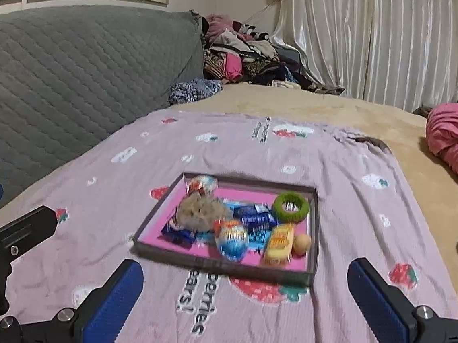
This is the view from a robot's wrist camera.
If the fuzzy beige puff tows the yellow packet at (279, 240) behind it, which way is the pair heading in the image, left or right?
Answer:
Left
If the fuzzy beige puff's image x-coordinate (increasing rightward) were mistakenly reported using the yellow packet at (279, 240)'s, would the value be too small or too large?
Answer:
Too large
